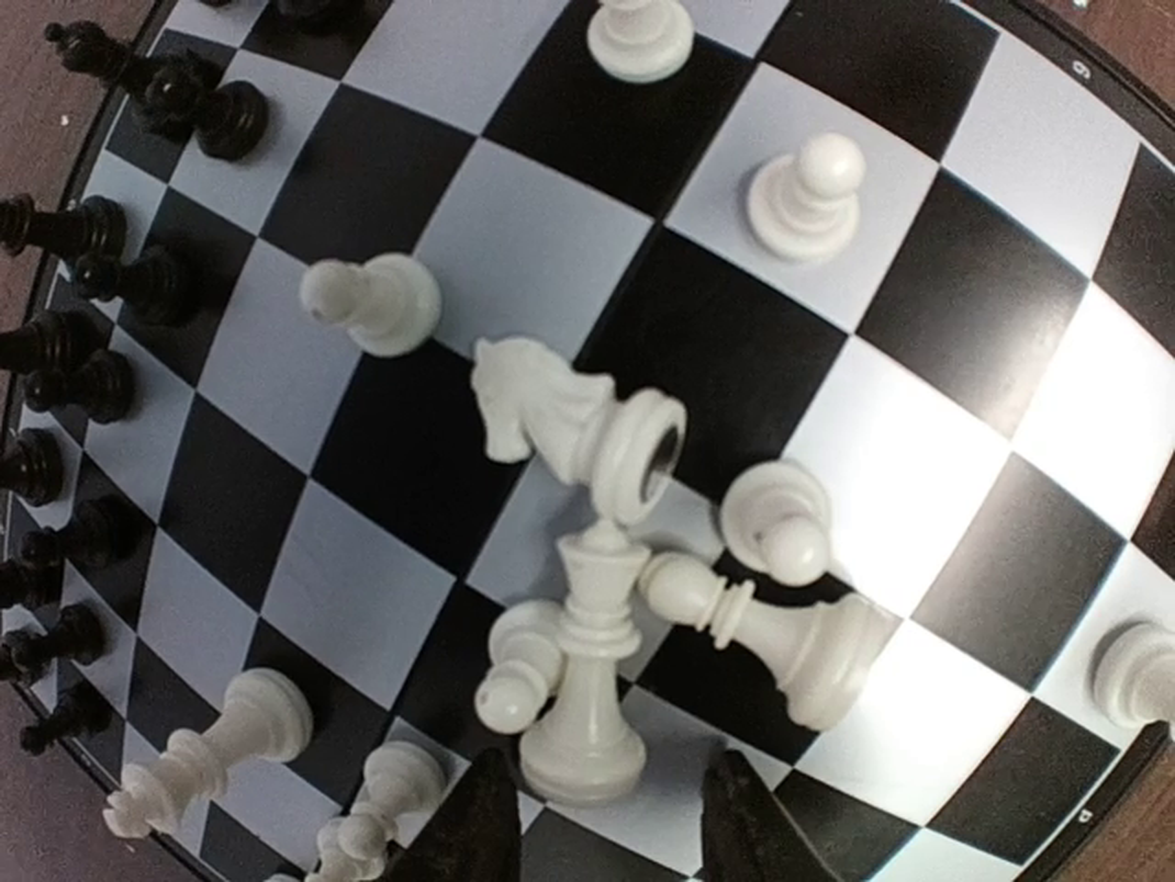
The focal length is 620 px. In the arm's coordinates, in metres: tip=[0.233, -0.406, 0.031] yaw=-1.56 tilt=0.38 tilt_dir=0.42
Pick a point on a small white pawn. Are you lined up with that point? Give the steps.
Small white pawn: at (637, 37)
Going straight down, the gripper lands at: (611, 780)
Gap right in the image ≈ 0.005 m
Gap up in the image ≈ 0.115 m
Image right, in the arm's axes = (cos(yaw), sin(yaw)) = (cos(-1.56), sin(-1.56)) = (0.011, -1.000)
Image up, in the arm's axes = (-sin(yaw), cos(yaw)) = (1.000, 0.011)
Move = gap right × image right + gap up × image up = 0.005 × (0.011, -1.000) + 0.115 × (1.000, 0.011) = (0.115, -0.004) m
Goal = tip + move = (0.233, -0.406) + (0.115, -0.004) = (0.348, -0.410) m
Length of the move = √(0.115² + (-0.004)²) = 0.115 m
Lined up (within 0.02 m)? 0.115 ≥ 0.02, so no
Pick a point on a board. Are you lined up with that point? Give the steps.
Board: at (968, 372)
Going straight down, the gripper lands at: (611, 780)
Gap right in the image ≈ 0.054 m
Gap up in the image ≈ 0.066 m
Image right, in the arm's axes = (cos(yaw), sin(yaw)) = (cos(-1.56), sin(-1.56)) = (0.011, -1.000)
Image up, in the arm's axes = (-sin(yaw), cos(yaw)) = (1.000, 0.011)
Move = gap right × image right + gap up × image up = 0.054 × (0.011, -1.000) + 0.066 × (1.000, 0.011) = (0.067, -0.053) m
Goal = tip + move = (0.233, -0.406) + (0.067, -0.053) = (0.300, -0.459) m
Length of the move = √(0.067² + (-0.053)²) = 0.085 m
Lined up (within 0.02 m)? 0.085 ≥ 0.02, so no
